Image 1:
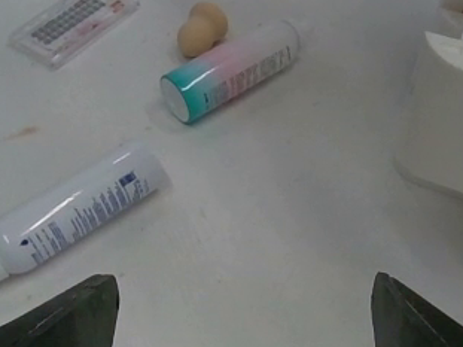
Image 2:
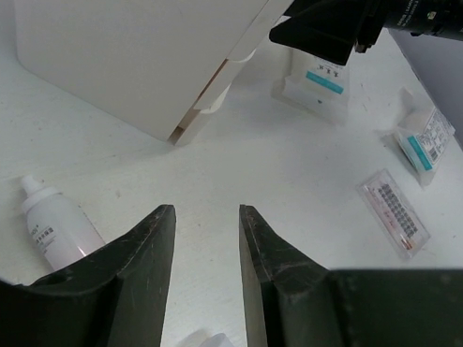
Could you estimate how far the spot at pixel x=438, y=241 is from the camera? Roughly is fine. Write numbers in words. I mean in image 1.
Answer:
four hundred thirty-four millimetres
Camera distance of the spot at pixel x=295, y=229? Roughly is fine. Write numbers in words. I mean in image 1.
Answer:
four hundred forty-six millimetres
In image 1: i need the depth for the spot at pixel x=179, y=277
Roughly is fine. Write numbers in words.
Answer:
four hundred twenty-four millimetres
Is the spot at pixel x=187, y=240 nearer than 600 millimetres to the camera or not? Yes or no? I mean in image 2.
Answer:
yes
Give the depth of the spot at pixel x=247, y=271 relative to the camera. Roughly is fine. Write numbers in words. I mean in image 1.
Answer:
four hundred twenty-four millimetres
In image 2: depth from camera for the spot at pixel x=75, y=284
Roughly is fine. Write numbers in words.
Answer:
sixty-eight millimetres
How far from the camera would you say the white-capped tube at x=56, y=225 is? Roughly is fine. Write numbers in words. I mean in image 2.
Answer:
two hundred eighty-seven millimetres
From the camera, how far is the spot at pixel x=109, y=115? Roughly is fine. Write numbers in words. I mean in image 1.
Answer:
five hundred twenty-eight millimetres
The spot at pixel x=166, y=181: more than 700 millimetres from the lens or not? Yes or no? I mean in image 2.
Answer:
no
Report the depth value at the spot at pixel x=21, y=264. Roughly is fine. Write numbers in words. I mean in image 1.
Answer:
four hundred thirteen millimetres
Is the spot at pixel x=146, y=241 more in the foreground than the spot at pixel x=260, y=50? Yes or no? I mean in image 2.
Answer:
yes
